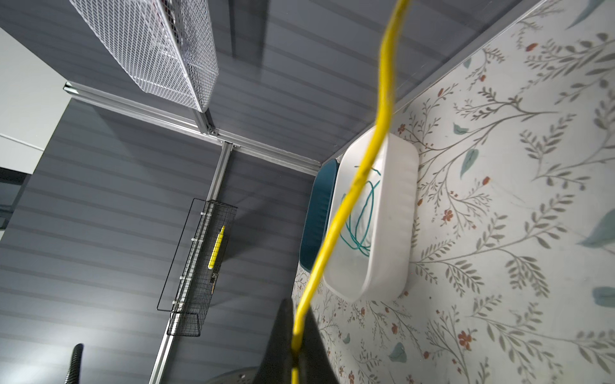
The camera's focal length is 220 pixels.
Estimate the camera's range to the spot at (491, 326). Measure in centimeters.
18.1 cm.
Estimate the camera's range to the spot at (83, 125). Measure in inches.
29.9 in.
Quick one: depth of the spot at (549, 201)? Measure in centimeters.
16.5 cm.
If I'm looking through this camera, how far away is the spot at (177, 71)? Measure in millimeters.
302 mm.
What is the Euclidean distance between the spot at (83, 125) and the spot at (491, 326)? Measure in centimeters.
112.7 cm.
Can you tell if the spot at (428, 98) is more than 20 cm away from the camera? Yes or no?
Yes.
